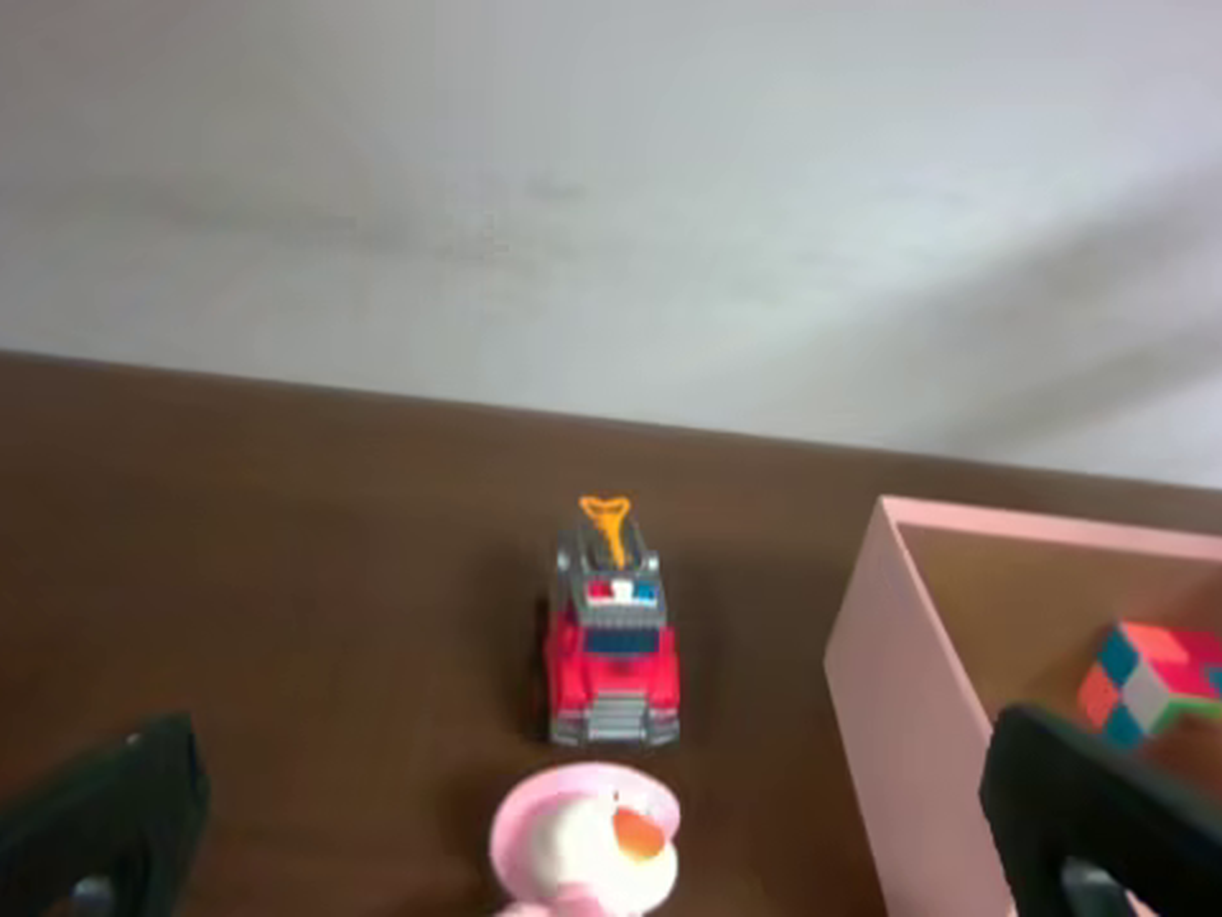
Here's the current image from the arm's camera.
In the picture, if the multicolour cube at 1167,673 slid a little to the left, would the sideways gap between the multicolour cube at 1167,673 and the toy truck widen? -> No.
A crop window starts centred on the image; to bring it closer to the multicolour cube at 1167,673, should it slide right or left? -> Right.
